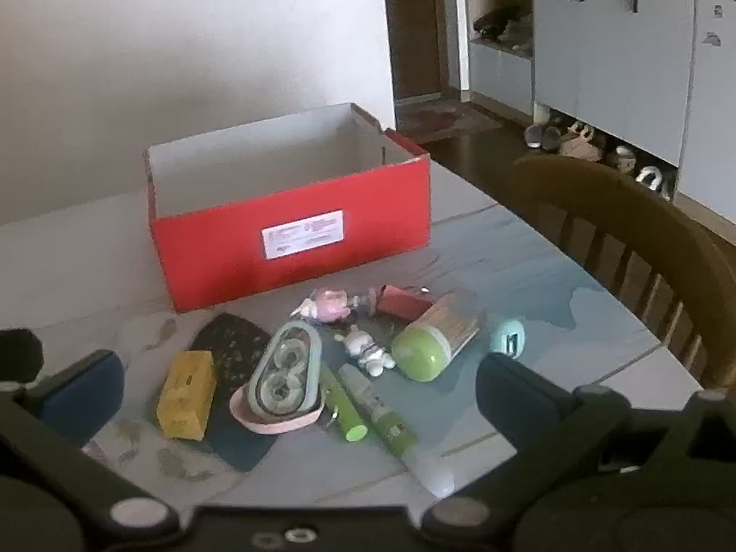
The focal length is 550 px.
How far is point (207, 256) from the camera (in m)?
0.51
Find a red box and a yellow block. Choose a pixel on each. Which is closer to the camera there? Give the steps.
Red box: pixel (271, 203), depth: about 50.4 cm
Yellow block: pixel (186, 398), depth: about 39.5 cm
Comparison: 39.5 < 50.4
Closer to the camera: yellow block
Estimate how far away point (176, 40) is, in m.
1.35
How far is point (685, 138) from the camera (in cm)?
176.5
